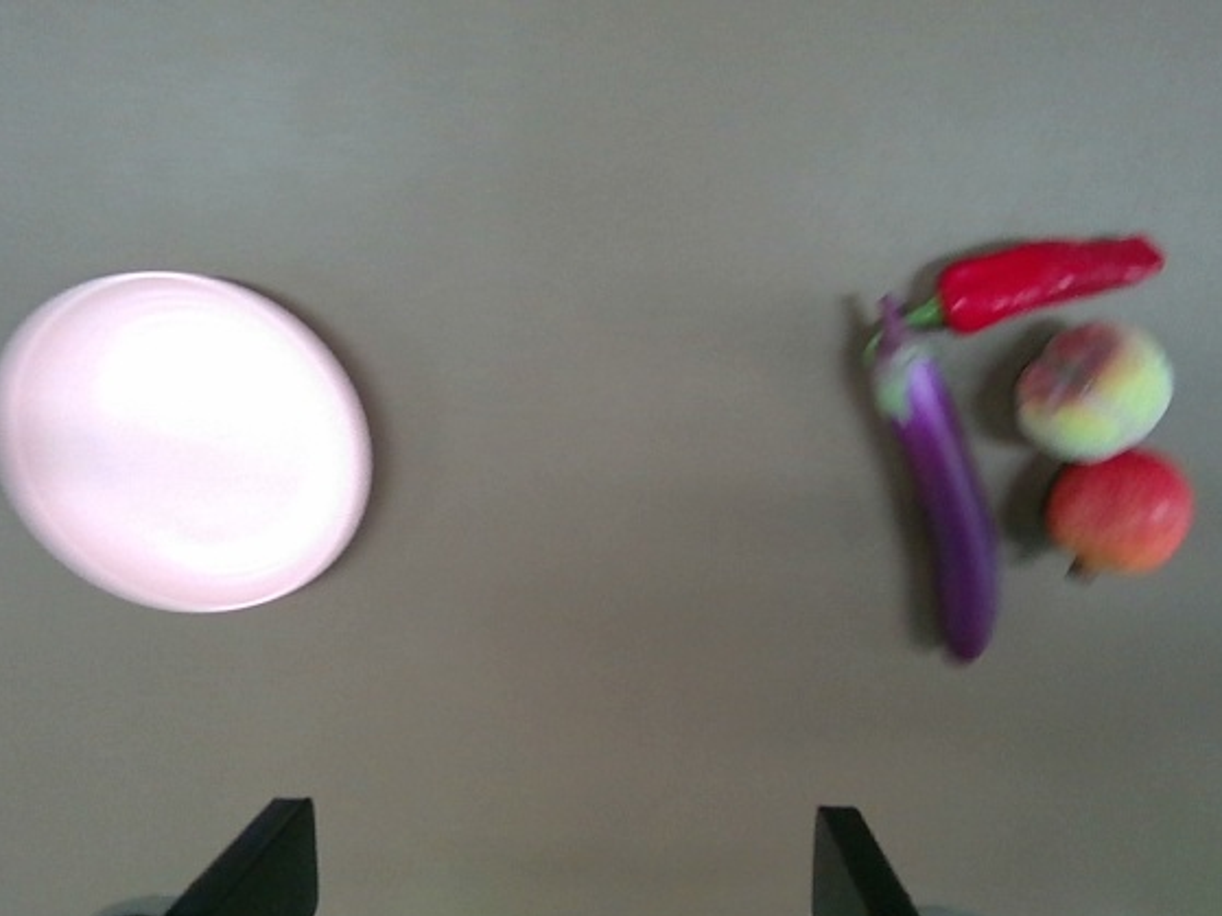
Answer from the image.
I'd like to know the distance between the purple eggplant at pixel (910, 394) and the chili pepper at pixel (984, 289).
0.07 metres.
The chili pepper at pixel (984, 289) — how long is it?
0.15 metres.
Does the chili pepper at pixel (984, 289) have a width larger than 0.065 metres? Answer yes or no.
No.
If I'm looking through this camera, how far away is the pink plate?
0.49 metres.
